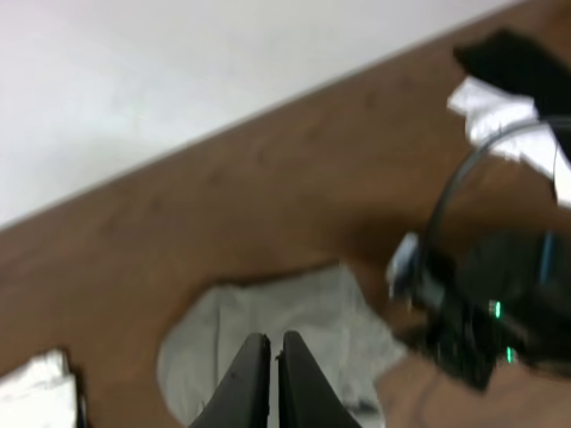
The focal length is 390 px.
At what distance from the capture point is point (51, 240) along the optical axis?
25.40 inches

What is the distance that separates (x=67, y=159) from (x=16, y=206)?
13.2 cm

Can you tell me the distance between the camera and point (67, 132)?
23.16 inches

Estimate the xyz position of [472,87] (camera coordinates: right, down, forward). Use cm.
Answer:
(35.3, -24.0, 74.5)

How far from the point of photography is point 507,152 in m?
0.667

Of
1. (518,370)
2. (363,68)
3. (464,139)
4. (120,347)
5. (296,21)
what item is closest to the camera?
(518,370)

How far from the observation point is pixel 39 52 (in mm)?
481

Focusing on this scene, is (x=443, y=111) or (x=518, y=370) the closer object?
(x=518, y=370)

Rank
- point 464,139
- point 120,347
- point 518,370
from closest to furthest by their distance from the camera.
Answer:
1. point 518,370
2. point 120,347
3. point 464,139

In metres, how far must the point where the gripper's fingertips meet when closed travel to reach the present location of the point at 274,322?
0.475

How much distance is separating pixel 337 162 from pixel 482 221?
25.0 cm

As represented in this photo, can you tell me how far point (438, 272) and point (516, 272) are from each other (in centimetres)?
10.2

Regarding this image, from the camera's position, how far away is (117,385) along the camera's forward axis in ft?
1.711

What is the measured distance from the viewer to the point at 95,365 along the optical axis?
21.13 inches

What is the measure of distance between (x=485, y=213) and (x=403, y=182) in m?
0.133

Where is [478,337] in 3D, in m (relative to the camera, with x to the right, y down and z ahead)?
(0.164, 0.105, 0.335)

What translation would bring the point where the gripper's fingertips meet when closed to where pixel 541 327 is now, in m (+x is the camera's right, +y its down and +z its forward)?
(0.172, 0.040, 0.163)

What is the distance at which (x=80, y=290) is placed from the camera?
59.6 cm

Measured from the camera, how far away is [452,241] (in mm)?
599

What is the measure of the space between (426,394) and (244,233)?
34.2cm

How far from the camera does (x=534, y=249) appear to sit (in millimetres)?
244

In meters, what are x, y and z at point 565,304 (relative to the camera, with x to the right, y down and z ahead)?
(0.165, 0.054, 0.234)

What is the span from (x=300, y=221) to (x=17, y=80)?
17.69 inches

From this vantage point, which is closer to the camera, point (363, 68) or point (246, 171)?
point (246, 171)

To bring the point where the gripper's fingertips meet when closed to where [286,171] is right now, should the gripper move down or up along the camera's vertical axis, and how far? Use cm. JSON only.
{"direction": "up", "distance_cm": 10.8}

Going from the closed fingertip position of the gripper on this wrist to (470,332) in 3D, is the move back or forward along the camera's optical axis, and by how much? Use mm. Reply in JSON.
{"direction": "forward", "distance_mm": 245}

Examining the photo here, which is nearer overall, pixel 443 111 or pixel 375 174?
pixel 375 174
